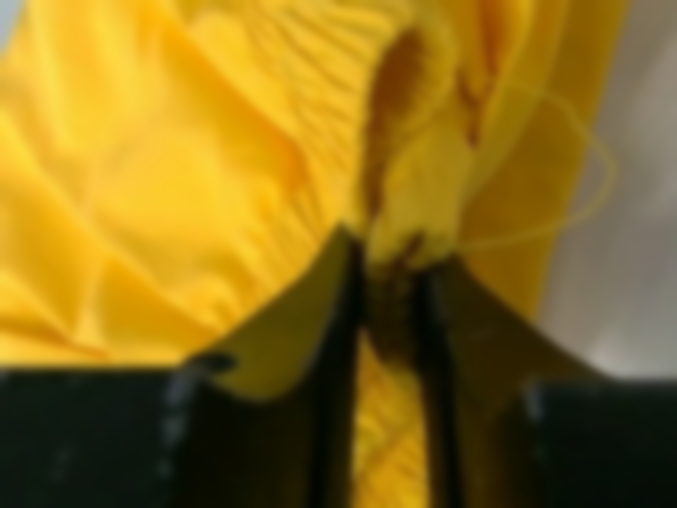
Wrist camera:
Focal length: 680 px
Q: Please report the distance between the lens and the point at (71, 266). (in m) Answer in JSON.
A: {"value_m": 0.289}
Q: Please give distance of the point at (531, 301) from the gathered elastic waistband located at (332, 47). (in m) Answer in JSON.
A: {"value_m": 0.090}
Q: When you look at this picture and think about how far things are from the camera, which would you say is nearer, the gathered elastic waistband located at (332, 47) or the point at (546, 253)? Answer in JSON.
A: {"value": "gathered elastic waistband located at (332, 47)"}
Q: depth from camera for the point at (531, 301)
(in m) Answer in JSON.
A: {"value_m": 0.186}
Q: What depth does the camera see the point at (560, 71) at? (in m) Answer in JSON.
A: {"value_m": 0.179}
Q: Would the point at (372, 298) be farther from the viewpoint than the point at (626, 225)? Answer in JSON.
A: {"value": false}
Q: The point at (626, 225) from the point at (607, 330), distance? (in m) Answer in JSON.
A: {"value_m": 0.028}
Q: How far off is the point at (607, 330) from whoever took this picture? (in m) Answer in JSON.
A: {"value_m": 0.173}
